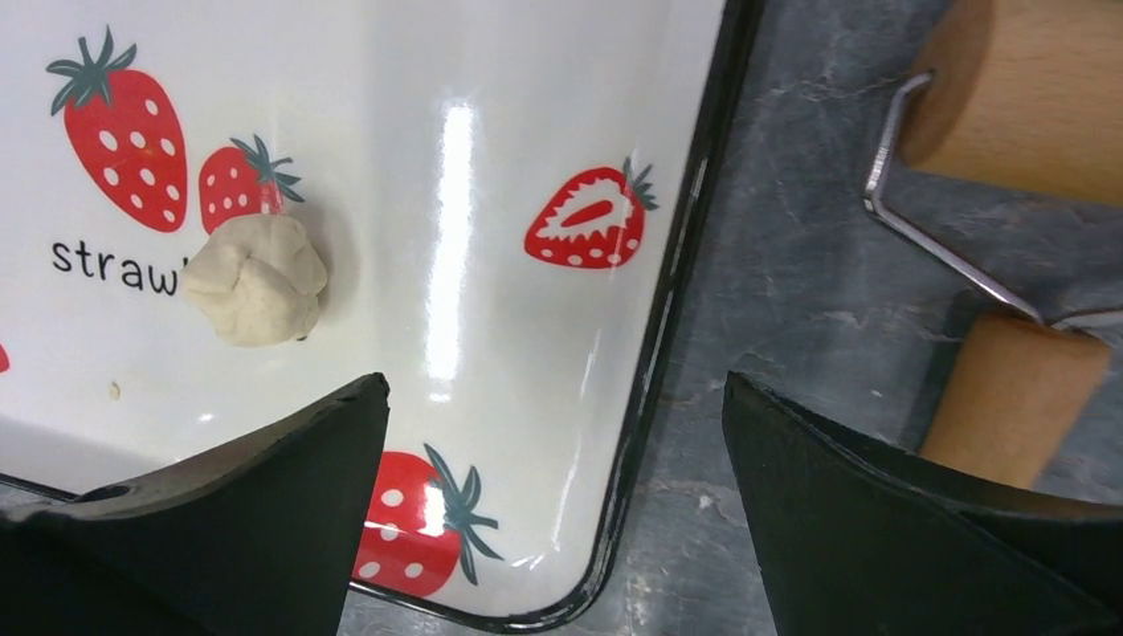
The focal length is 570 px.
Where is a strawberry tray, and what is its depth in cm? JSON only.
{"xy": [481, 138], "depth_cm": 17.3}
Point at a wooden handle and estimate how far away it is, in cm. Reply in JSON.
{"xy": [1026, 374], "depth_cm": 14.4}
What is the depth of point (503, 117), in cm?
17.0
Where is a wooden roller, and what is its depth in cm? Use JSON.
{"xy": [1016, 115], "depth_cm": 11.7}
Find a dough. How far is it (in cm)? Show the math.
Location: (254, 274)
Endpoints: (215, 229), (306, 333)
Size in the image = sqrt((306 - 215)**2 + (333 - 229)**2) = 138 px
Physical size ~ 4.1 cm
Depth = focal length * physical size / size in the image = 570 * 4.1 / 138 = 16.9 cm
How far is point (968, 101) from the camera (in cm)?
11.7
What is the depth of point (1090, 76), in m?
0.112
